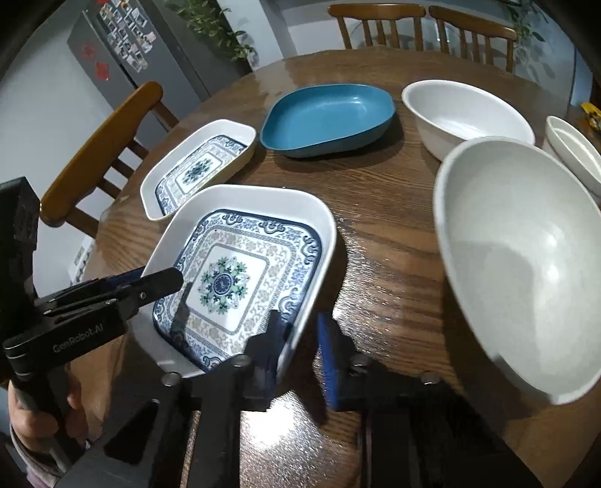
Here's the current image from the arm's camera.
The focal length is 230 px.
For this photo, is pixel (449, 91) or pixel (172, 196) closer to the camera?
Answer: Looking at pixel (449, 91) and pixel (172, 196), what sits nearer the lens is pixel (449, 91).
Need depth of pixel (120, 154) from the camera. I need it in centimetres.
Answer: Measured from the camera, pixel (120, 154) is 38.8 centimetres away.
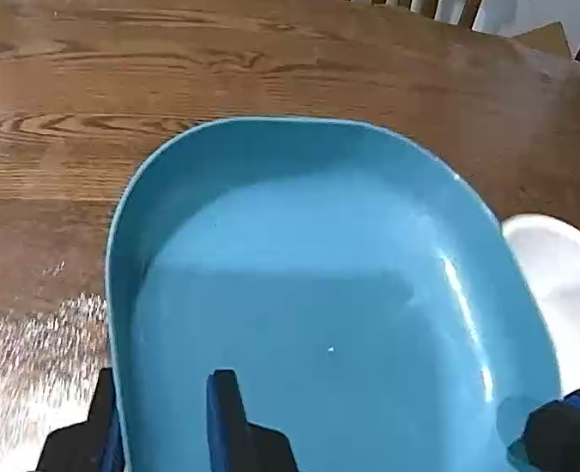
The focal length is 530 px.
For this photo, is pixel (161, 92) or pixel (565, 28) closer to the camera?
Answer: Looking at pixel (161, 92) and pixel (565, 28), what sits nearer the lens is pixel (161, 92).
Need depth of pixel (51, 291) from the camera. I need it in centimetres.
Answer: Measured from the camera, pixel (51, 291) is 23.6 centimetres away.
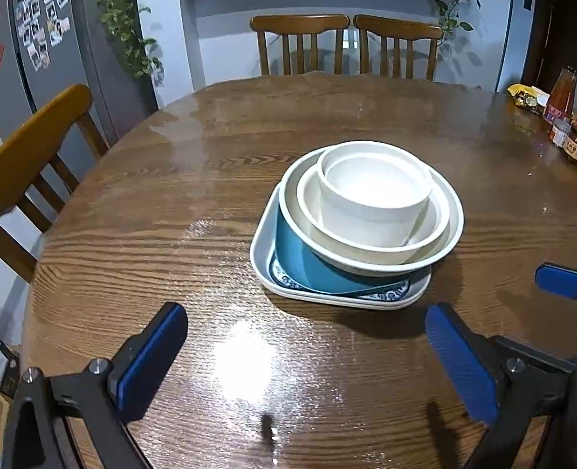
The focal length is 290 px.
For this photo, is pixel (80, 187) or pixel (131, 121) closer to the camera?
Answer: Looking at pixel (80, 187) and pixel (131, 121), what sits nearer the lens is pixel (80, 187).
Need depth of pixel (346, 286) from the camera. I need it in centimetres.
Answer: Measured from the camera, pixel (346, 286) is 19.7 centimetres away.
